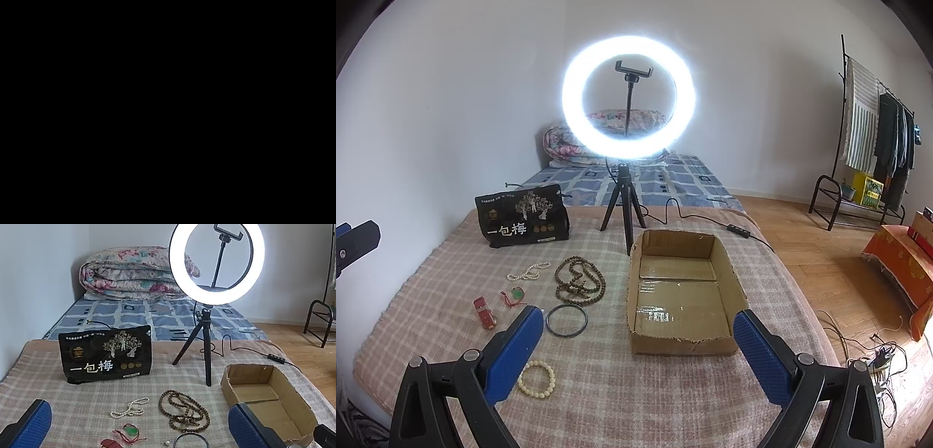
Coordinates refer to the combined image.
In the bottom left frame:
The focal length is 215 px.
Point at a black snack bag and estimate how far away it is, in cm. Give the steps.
Pixel: (106, 358)
Edges: (61, 359), (151, 350)
Span in the image = √((151 - 61)² + (359 - 350)²) = 90 px
Real span ≈ 24.0 cm
Distance from the camera = focal length · real span / span in the image = 215 · 24.0 / 90 = 57.3 cm
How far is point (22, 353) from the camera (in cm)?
67.2
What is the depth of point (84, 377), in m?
0.56
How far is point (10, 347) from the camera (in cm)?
61.1
